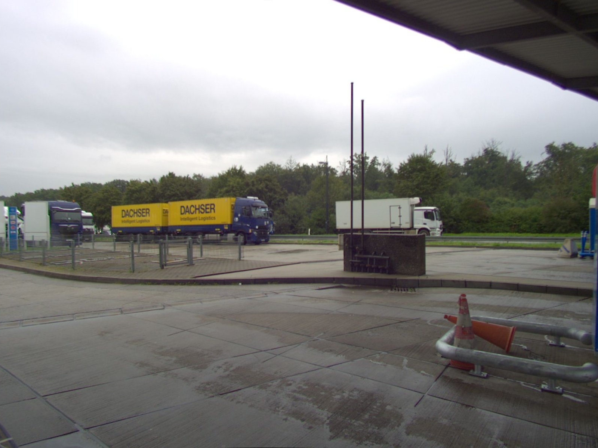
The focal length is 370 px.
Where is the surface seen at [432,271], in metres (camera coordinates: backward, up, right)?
(-10.97, -1.31, 3.79)

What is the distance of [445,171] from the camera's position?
44.4 metres

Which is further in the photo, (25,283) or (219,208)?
(219,208)

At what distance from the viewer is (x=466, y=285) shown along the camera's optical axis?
29.5 feet

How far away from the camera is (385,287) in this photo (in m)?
9.33

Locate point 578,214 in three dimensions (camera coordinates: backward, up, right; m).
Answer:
(-36.26, 0.82, 25.46)

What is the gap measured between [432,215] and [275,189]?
81.5 ft

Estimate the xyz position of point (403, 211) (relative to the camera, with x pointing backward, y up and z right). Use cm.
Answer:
(-3648, 117, 992)

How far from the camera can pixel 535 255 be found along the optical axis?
1834cm

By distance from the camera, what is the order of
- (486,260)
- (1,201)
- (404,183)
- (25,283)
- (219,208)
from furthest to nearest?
(404,183) > (219,208) > (1,201) > (486,260) > (25,283)

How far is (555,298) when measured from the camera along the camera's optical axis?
7575 mm

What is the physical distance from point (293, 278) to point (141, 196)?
5792 centimetres

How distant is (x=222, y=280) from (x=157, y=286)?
1.69 meters

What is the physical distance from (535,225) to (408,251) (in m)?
36.1

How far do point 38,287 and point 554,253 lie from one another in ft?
72.0

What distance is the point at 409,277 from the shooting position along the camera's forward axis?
9.66m

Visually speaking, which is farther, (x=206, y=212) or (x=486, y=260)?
(x=206, y=212)

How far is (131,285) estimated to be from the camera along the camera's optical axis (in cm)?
967

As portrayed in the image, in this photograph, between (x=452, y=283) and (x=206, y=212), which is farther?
(x=206, y=212)

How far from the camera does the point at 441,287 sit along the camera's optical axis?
9.03 metres

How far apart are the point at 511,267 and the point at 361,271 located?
631cm

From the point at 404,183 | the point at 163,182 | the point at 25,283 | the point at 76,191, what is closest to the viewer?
the point at 25,283

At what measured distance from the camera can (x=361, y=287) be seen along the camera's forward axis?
9404mm
